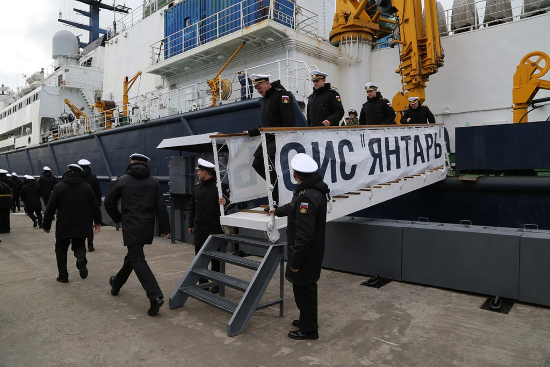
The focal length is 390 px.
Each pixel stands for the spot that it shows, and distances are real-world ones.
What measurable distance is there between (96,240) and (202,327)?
6.12m

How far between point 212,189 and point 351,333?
2.36 metres

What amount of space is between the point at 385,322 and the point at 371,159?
83.1 inches

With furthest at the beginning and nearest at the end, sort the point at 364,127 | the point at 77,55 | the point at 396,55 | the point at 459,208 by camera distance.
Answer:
the point at 77,55
the point at 396,55
the point at 459,208
the point at 364,127

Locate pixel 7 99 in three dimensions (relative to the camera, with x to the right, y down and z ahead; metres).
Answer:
(-21.61, -6.81, 31.19)

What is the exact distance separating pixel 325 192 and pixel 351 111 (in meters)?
5.62

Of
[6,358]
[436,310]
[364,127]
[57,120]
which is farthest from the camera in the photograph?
[57,120]

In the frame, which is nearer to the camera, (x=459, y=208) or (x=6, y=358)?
(x=6, y=358)

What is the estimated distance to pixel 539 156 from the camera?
5969 mm

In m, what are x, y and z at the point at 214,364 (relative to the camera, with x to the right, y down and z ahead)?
(-0.47, 1.40, 2.99)

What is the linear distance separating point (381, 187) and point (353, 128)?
0.92 m

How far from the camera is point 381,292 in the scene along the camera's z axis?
4785mm

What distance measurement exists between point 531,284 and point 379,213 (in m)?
3.46

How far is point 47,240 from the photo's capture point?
29.3ft

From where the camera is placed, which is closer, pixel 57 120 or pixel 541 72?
pixel 541 72

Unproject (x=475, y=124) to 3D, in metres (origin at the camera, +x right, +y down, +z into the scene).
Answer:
(4.73, -1.38, 9.09)

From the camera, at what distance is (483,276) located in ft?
14.9

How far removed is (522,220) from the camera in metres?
6.04

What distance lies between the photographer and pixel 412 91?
9.04 m

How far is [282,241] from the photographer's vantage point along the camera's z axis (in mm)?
6832

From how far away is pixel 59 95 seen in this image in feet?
70.9

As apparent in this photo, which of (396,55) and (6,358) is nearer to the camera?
(6,358)

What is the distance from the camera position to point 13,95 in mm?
30250
